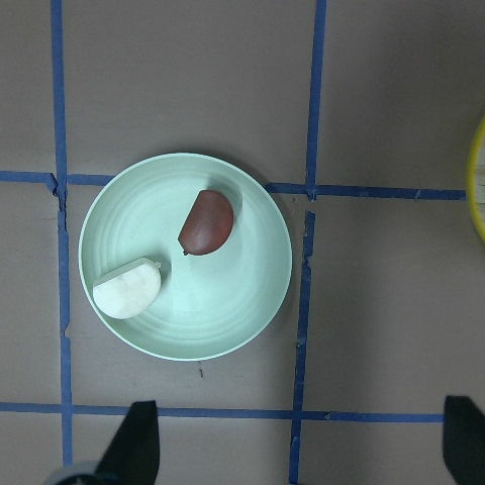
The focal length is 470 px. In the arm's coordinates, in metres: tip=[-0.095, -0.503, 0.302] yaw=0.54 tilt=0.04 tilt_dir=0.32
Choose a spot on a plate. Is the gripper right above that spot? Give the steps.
Plate: pixel (239, 304)
Going straight down, the gripper lands at: (263, 265)
Offset right in the image: about -0.025 m
Offset up in the image: about -0.041 m
Image right, in the arm's axes = (cos(yaw), sin(yaw)) = (cos(0.54), sin(0.54)) = (0.858, 0.514)
Image up, in the arm's axes = (-sin(yaw), cos(yaw)) = (-0.514, 0.858)
Move = offset right * image right + offset up * image up = -0.025 * (0.858, 0.514) + (-0.041) * (-0.514, 0.858) = (0.000, -0.048) m
Target = tip + move = (-0.095, -0.503) + (0.000, -0.048) = (-0.095, -0.551) m
Distance to move = sqrt(0.000^2 + (-0.048)^2) = 0.048 m
Lined up (within 0.02 m)? 0.048 >= 0.02, so no
